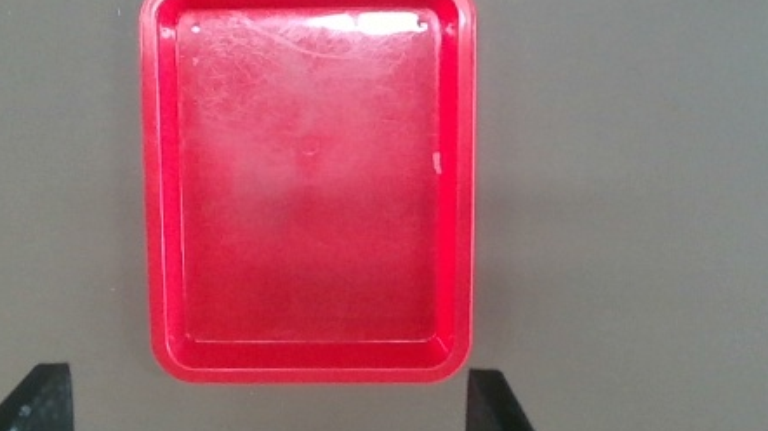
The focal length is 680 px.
TCP lateral offset to the red tray at pixel (310,99): Right: 0.6 centimetres.
fingertip approach distance the red tray at pixel (310,99): 40.8 centimetres.
